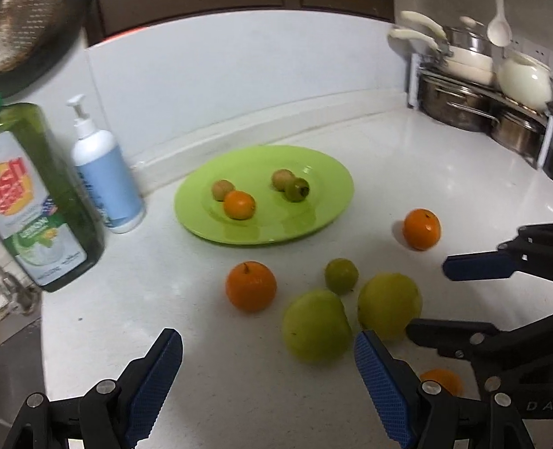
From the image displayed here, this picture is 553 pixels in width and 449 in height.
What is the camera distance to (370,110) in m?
0.598

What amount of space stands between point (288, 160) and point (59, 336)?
376 mm

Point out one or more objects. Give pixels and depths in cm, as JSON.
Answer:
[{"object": "green apple", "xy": [316, 326], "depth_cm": 15.6}, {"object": "white tabletop", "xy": [271, 426], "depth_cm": 14.3}]

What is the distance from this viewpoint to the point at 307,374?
0.172 m

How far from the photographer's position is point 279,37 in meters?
0.399

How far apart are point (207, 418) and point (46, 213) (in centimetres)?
25.1

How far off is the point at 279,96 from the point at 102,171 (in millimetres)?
336

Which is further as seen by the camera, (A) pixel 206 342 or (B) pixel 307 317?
(A) pixel 206 342

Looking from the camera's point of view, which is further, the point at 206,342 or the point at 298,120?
the point at 298,120

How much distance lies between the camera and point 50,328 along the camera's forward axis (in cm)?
20.7

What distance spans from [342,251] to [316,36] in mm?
429

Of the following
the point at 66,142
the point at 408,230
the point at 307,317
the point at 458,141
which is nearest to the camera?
the point at 307,317

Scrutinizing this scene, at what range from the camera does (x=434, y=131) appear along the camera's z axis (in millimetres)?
533

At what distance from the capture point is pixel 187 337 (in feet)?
0.659

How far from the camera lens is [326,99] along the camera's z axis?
0.525 m

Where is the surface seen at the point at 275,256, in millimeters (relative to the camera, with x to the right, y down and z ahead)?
(-1, 31, 265)

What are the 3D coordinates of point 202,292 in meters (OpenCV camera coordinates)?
(-0.068, 0.061, 0.238)

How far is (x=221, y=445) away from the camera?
133mm
